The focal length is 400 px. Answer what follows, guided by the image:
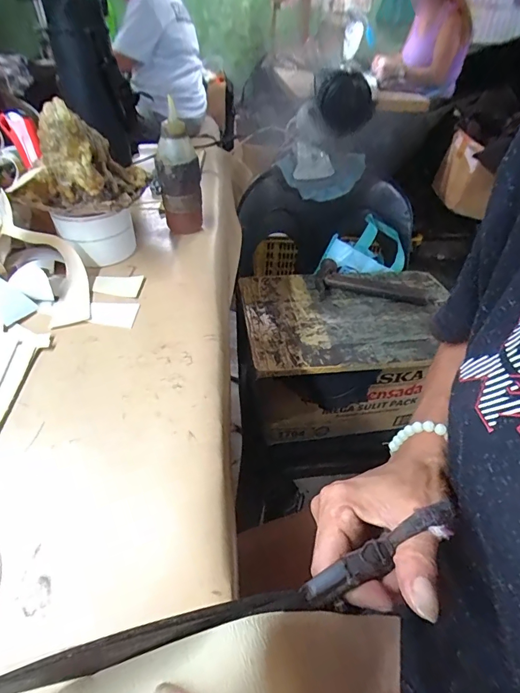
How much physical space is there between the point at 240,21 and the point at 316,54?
44.8 cm

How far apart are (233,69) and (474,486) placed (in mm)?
2565

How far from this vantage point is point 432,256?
2.222m

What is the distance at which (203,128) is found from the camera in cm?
185.9

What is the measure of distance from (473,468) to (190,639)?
0.547 feet

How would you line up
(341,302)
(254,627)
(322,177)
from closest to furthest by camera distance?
1. (254,627)
2. (341,302)
3. (322,177)

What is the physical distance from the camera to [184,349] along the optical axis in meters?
0.363

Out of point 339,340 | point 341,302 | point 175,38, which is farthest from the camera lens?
point 175,38

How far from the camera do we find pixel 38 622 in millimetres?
211

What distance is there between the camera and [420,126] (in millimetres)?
1689

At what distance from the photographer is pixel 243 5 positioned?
6.876 feet

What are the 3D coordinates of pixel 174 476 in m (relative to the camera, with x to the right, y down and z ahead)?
(-0.058, 0.088, 0.274)

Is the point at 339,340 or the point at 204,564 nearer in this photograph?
the point at 204,564

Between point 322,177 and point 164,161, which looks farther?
point 322,177

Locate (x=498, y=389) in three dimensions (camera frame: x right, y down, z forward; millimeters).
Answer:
(130, 23, 219)

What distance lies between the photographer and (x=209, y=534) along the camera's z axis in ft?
0.810

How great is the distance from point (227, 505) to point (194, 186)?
37.3cm

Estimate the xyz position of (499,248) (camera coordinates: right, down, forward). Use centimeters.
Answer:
(14.5, -5.9, 24.4)

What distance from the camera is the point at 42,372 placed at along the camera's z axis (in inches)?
13.38

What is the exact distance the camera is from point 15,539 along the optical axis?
23.9cm

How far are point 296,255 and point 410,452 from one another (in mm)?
607

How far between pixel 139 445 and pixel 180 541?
76 mm

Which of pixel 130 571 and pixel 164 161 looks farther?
pixel 164 161
